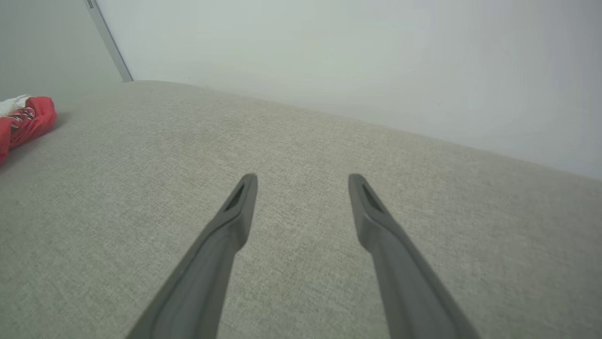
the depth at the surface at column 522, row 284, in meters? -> ~0.143 meters.
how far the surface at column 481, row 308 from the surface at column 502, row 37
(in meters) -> ~0.371 meters.
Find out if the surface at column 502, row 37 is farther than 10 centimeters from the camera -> Yes.
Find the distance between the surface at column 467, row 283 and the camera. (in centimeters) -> ~14.5 centimeters.
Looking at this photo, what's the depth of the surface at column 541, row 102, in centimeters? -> ~33.1 centimeters.
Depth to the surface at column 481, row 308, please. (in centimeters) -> ~13.3 centimeters.
